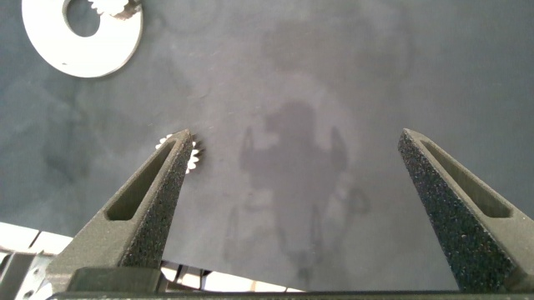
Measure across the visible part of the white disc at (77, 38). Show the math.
Physical size ≈ 13.4 cm
Endpoints: (26, 31), (136, 48)
Apparent size = √((136 − 26)² + (48 − 31)²) = 111 px
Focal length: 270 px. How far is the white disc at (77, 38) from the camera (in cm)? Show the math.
Distance from the camera = focal length × physical size ÷ apparent size = 270 × 13.4 ÷ 111 = 32.6 cm
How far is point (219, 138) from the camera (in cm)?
34.2
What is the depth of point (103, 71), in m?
0.325
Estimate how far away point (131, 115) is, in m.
0.343
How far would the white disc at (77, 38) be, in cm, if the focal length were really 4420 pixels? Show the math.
Distance from the camera = focal length × physical size ÷ apparent size = 4420 × 13.4 ÷ 111 = 533.6 cm
